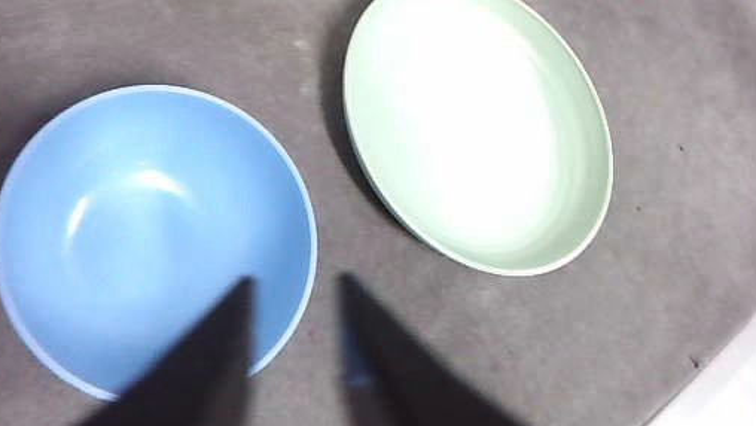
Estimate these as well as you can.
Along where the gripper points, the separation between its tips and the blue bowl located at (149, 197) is 20.1 cm.
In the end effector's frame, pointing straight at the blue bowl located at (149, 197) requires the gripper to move down.
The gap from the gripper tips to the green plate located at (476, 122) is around 34.6 cm.
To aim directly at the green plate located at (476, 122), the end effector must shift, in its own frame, down.
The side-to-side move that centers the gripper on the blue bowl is 7.6 cm left.
